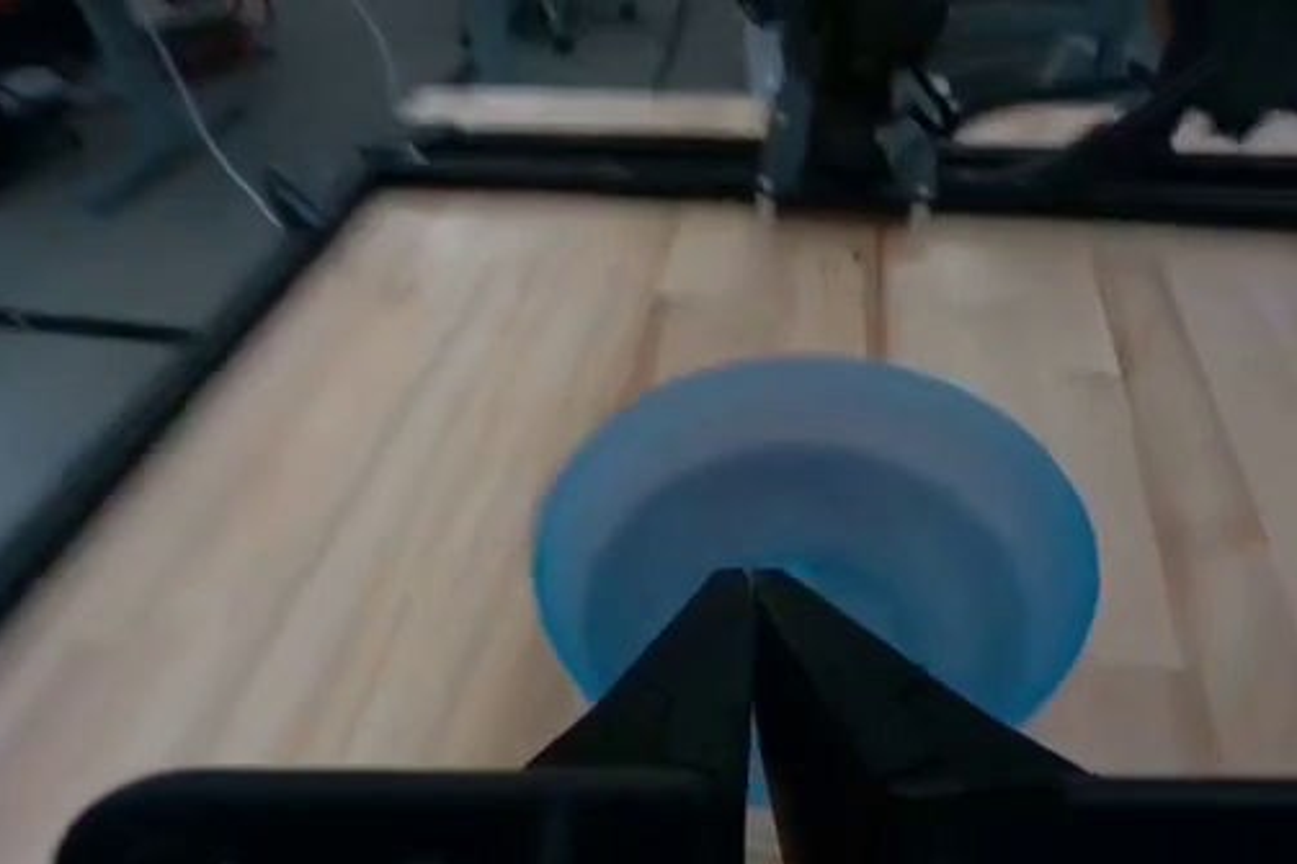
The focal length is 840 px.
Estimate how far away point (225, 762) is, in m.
0.327
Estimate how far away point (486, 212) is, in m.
0.616
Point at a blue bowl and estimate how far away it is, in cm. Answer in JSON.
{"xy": [816, 542], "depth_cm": 33.4}
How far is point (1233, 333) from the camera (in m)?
0.485
